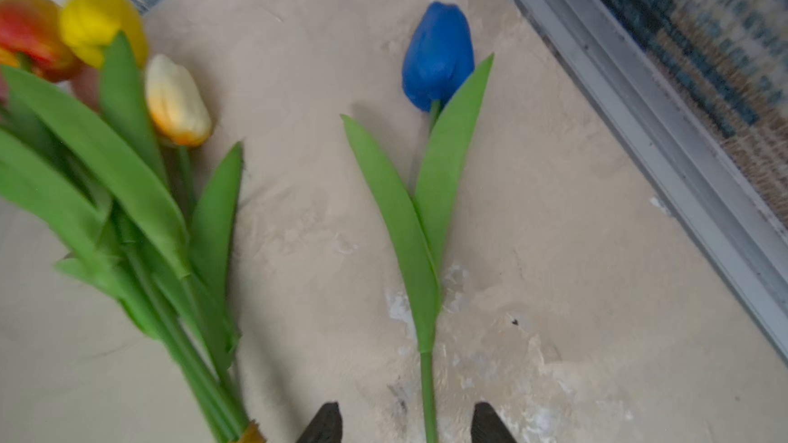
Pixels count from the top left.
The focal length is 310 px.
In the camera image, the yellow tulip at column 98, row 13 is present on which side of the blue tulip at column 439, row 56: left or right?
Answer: Left.
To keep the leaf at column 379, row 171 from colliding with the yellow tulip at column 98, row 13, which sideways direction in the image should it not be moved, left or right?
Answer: Left.
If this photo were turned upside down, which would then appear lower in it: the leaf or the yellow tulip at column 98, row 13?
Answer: The yellow tulip.
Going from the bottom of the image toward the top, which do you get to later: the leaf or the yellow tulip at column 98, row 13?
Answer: The yellow tulip.
